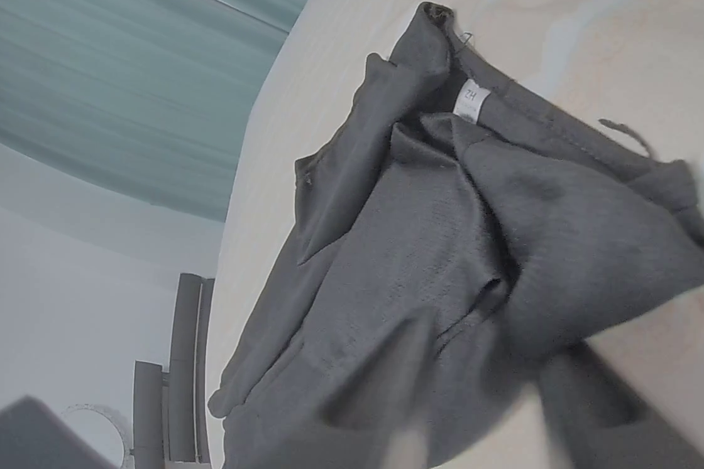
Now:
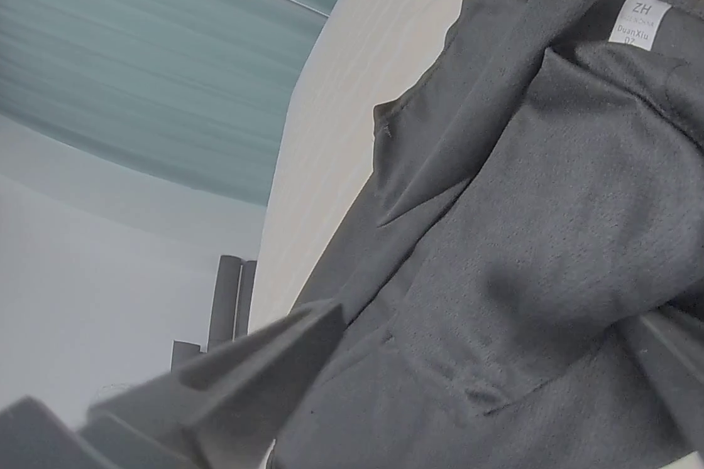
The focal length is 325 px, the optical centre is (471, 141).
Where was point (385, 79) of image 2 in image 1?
[321, 123]
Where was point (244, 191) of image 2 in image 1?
[203, 208]
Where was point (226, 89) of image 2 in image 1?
[187, 104]
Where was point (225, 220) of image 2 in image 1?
[185, 237]
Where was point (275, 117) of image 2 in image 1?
[235, 133]
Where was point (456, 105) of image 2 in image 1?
[361, 173]
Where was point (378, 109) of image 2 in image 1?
[299, 163]
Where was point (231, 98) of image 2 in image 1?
[192, 114]
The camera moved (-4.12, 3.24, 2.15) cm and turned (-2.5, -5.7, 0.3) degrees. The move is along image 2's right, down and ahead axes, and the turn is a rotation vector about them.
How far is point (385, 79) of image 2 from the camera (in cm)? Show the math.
Match in image 1: (321, 123)
Lens distortion: too large to triangulate
Estimated depth ≈ 32.4 cm
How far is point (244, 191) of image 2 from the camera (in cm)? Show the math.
Match in image 1: (203, 208)
Lens distortion: too large to triangulate
Estimated depth ≈ 220.5 cm
